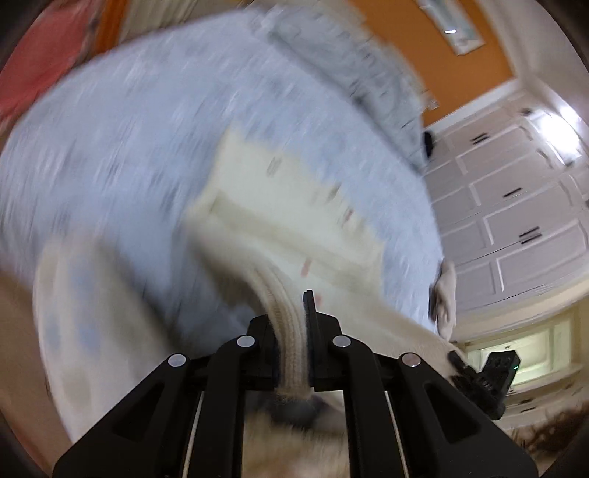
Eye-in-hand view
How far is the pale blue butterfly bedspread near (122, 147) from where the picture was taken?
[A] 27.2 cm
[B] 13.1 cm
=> [A] 27.2 cm
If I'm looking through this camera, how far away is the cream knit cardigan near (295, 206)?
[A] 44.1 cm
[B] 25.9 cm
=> [A] 44.1 cm
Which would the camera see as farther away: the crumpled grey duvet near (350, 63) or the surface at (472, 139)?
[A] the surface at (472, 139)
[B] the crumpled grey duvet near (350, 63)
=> [A] the surface at (472, 139)
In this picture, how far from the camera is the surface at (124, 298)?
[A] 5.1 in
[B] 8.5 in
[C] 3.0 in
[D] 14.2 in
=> [B] 8.5 in
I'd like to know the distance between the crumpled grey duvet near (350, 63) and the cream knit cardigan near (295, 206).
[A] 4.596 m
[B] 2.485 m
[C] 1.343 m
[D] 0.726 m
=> [C] 1.343 m
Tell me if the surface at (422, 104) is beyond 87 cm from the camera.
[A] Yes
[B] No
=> [A] Yes
